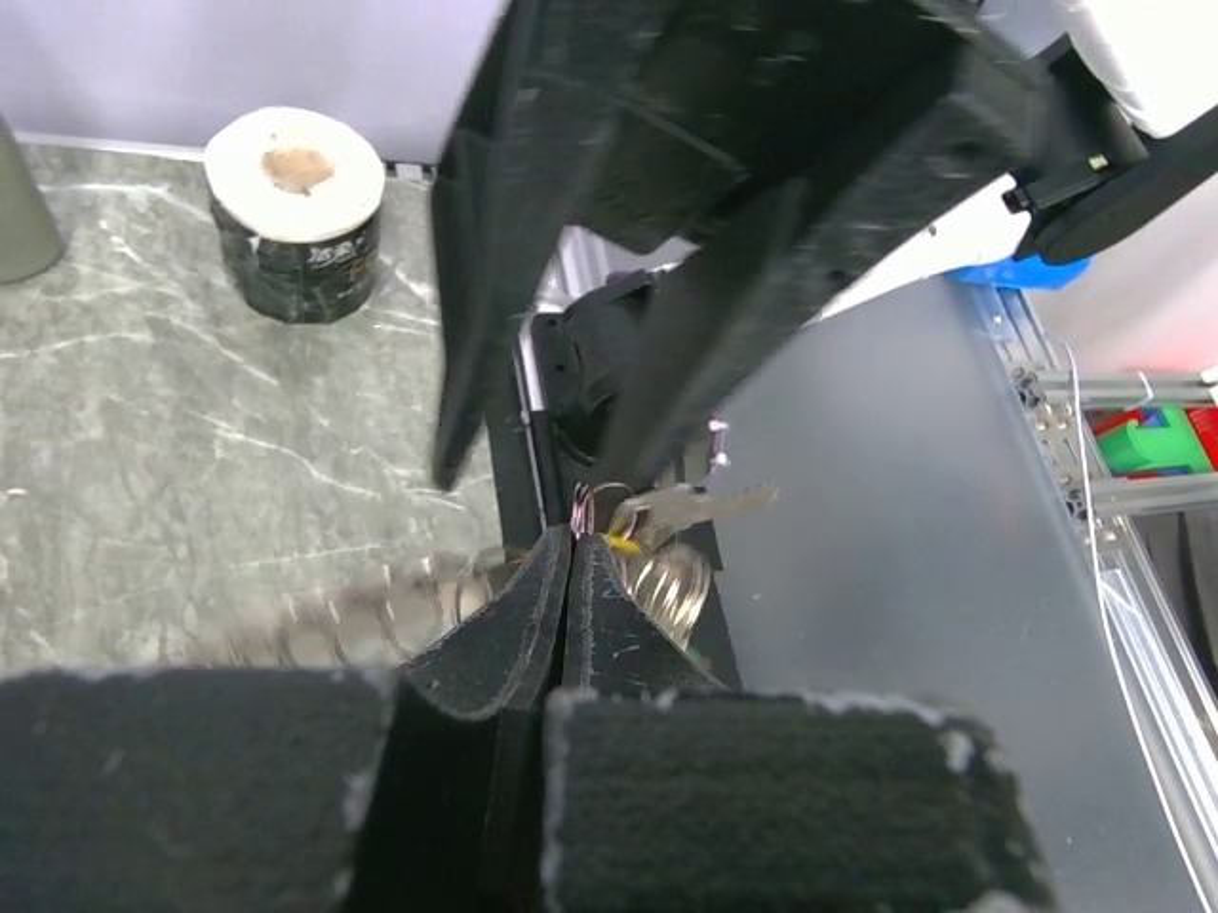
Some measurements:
- Let's figure out how wide the tape roll at [294, 175] is.
- Approx. 9.5 centimetres
- What is the longest measurement of the tape roll at [294, 175]?
- Approx. 13.4 centimetres
